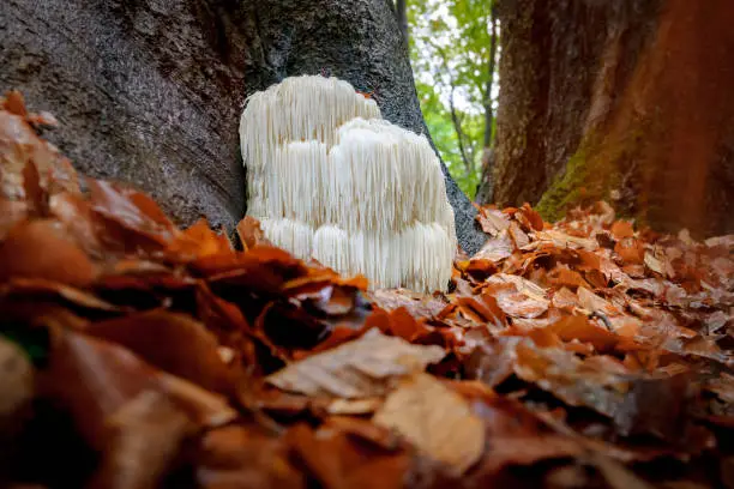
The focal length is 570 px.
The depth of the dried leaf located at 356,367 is 0.278 m.
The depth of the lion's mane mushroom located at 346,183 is 0.482 m.
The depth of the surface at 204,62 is 0.534 m.
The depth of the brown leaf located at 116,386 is 0.205 m.
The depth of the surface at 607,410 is 0.287 m.
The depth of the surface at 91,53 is 0.442 m.
